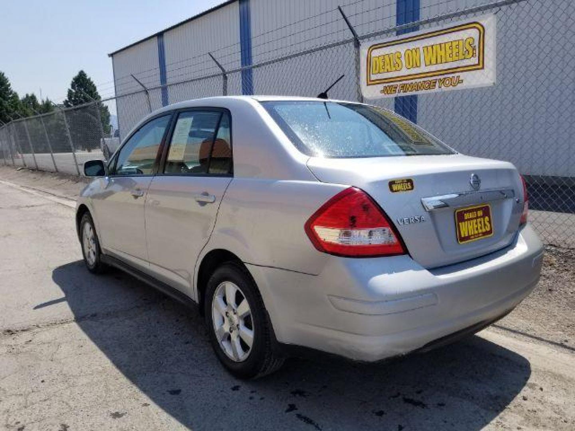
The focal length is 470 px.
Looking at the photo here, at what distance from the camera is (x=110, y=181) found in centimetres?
434

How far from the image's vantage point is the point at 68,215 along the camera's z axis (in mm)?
9172

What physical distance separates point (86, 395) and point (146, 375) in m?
0.36

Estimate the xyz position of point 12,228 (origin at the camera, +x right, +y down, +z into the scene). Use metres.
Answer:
(-4.72, 0.22, 8.02)

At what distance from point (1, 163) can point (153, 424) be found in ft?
99.9

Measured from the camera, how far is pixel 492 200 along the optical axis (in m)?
2.59

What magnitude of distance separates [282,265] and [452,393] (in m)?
1.28

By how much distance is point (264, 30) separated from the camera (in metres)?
14.7

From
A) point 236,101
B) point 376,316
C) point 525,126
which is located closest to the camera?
point 376,316

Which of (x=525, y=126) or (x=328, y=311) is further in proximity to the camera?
(x=525, y=126)

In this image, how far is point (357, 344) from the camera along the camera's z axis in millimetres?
2145

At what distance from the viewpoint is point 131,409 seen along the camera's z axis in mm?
2580

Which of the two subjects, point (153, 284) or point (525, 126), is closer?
point (153, 284)

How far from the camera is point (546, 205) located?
7512 millimetres

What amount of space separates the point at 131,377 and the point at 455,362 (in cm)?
206

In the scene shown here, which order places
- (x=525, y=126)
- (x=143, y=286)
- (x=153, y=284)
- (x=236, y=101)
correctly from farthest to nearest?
(x=525, y=126), (x=143, y=286), (x=153, y=284), (x=236, y=101)

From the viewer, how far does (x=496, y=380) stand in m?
2.80

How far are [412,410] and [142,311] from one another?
2.44 meters

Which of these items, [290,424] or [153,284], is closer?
[290,424]

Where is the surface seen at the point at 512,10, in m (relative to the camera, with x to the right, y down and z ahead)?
(4.49, -4.10, 9.32)

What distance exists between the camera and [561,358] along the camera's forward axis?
10.1ft

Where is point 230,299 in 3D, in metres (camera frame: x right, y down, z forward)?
(-0.34, 0.51, 2.82)

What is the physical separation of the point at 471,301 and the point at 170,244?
2.04 metres
